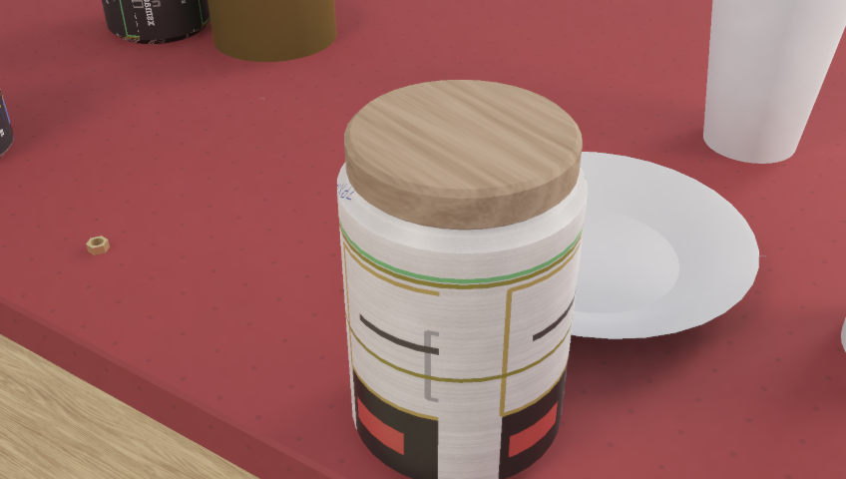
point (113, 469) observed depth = 1282 millimetres
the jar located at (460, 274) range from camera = 288 millimetres
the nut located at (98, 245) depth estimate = 476 millimetres
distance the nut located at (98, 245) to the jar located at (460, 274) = 261 millimetres
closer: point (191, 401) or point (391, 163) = point (391, 163)
